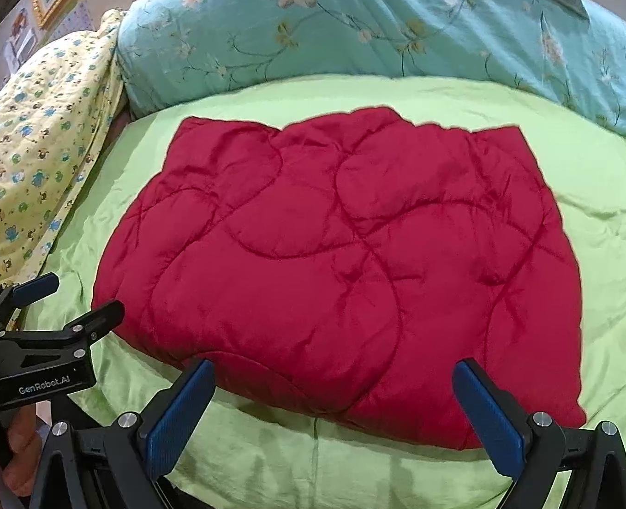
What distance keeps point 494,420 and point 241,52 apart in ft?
2.242

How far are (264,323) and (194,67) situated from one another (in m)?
0.664

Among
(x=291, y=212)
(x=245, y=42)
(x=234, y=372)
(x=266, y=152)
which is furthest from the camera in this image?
(x=245, y=42)

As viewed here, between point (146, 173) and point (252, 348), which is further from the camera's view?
point (146, 173)

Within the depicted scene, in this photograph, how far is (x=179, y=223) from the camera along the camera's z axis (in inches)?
9.86

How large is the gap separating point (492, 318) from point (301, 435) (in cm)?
17.6

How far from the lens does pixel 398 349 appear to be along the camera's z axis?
0.494 feet

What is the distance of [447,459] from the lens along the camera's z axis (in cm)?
15.6

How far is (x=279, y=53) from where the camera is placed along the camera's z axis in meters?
0.483

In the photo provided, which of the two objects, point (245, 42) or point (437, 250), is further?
point (245, 42)

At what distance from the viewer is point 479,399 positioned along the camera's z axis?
0.074 metres

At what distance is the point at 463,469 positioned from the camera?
0.146 meters

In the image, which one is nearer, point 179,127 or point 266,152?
point 266,152

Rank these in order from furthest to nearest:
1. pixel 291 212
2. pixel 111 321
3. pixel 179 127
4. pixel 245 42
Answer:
pixel 245 42, pixel 179 127, pixel 291 212, pixel 111 321

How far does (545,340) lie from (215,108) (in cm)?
68.2

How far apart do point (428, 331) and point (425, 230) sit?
7.1 cm

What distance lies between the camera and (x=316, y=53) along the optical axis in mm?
474

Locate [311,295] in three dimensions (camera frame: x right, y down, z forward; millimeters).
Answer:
(-1, 25, 177)

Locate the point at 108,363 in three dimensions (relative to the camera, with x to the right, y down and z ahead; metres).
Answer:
(-0.266, 0.132, 0.274)

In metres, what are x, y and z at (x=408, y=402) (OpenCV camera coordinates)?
(0.054, 0.084, 0.139)

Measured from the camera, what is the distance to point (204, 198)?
0.266 meters

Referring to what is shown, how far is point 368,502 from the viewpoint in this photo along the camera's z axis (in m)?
0.154

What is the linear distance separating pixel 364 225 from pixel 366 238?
0.035 ft
